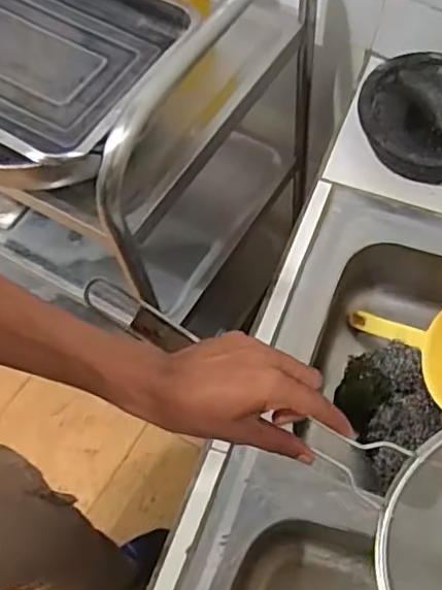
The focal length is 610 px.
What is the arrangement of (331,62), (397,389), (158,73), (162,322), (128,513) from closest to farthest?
1. (162,322)
2. (158,73)
3. (397,389)
4. (331,62)
5. (128,513)

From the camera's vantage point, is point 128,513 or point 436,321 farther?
point 128,513

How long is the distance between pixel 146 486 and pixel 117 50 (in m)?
0.888

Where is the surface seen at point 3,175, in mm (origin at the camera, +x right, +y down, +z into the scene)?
(-238, -131, 734)

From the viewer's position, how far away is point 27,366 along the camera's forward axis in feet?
1.396

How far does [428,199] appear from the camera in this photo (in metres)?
0.774

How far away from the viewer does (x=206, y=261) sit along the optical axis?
0.992 m

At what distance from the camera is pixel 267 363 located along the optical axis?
1.398 feet

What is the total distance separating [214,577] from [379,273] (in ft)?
1.464

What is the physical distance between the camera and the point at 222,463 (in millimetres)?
638

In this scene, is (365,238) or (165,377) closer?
(165,377)

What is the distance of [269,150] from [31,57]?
481mm

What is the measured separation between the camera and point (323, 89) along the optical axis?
101.0cm

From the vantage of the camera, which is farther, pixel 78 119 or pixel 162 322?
pixel 78 119

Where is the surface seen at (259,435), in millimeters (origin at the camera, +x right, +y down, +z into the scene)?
(29, 103, 441)

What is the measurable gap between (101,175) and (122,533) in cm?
84.7

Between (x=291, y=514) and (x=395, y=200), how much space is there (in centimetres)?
41.4

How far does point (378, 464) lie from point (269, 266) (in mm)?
621

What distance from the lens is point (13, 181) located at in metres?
0.732

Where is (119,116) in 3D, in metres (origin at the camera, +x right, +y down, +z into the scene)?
(-0.100, -0.181, 0.659)

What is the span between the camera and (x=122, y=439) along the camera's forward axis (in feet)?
4.415

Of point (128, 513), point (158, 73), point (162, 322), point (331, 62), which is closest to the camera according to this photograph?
point (162, 322)

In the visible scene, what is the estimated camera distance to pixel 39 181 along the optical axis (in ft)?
2.353
